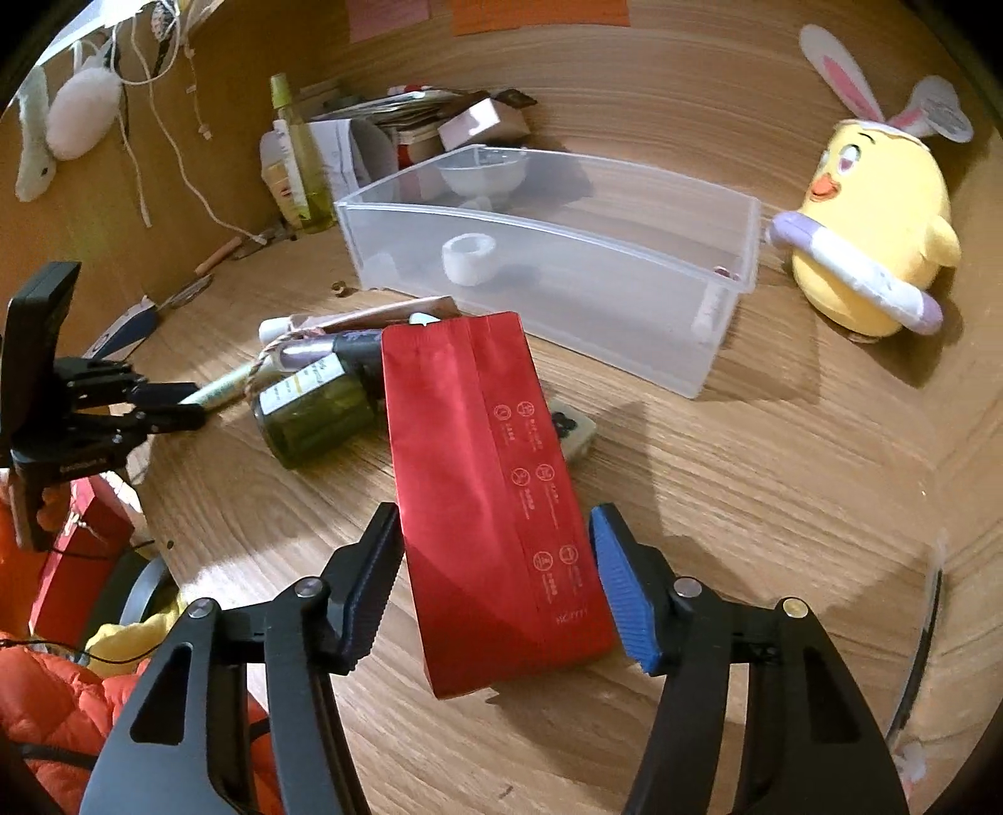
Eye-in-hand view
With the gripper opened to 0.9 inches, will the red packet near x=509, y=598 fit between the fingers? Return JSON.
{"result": false}
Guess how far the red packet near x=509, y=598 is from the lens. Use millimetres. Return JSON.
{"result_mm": 99}
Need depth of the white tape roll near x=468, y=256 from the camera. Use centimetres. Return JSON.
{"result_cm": 20.5}
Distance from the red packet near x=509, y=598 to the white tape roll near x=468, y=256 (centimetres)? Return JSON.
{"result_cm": 17.7}
